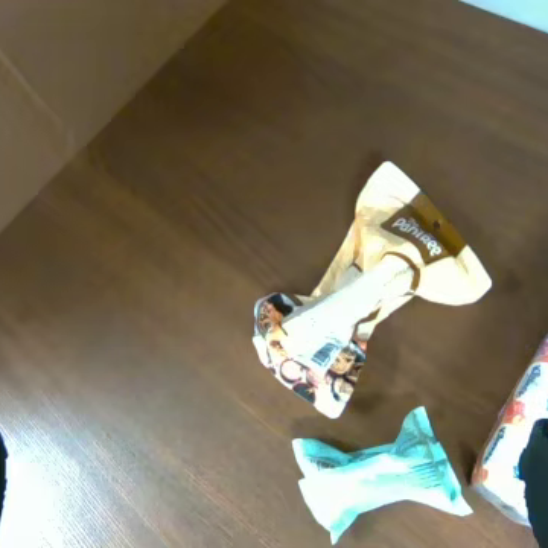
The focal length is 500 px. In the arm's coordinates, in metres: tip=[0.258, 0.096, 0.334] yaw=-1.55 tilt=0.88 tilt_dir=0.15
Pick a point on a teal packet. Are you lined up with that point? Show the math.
Teal packet: at (381, 480)
Spot straight below the gripper: (343, 479)
Error right in the image ≈ 0.028 m
Error up in the image ≈ -0.001 m
Image right, in the arm's axes = (cos(yaw), sin(yaw)) = (cos(-1.55), sin(-1.55)) = (0.021, -1.000)
Image up, in the arm's axes = (-sin(yaw), cos(yaw)) = (1.000, 0.021)
Move = error right × image right + error up × image up = 0.028 × (0.021, -1.000) + (-0.001) × (1.000, 0.021) = (0.000, -0.028) m
Target = tip + move = (0.258, 0.096) + (0.000, -0.028) = (0.258, 0.068) m
Distance to move = √(0.000² + (-0.028)²) = 0.028 m
Lined up (within 0.02 m)? 0.028 ≥ 0.02, so no
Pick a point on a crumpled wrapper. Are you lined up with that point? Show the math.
Crumpled wrapper: at (366, 305)
Spot straight below the gripper: (343, 479)
Error right in the image ≈ 0.025 m
Error up in the image ≈ 0.142 m
Image right, in the arm's axes = (cos(yaw), sin(yaw)) = (cos(-1.55), sin(-1.55)) = (0.021, -1.000)
Image up, in the arm's axes = (-sin(yaw), cos(yaw)) = (1.000, 0.021)
Move = error right × image right + error up × image up = 0.025 × (0.021, -1.000) + 0.142 × (1.000, 0.021) = (0.143, -0.022) m
Target = tip + move = (0.258, 0.096) + (0.143, -0.022) = (0.401, 0.074) m
Distance to move = √(0.143² + (-0.022)²) = 0.145 m
Lined up (within 0.02 m)? 0.145 ≥ 0.02, so no
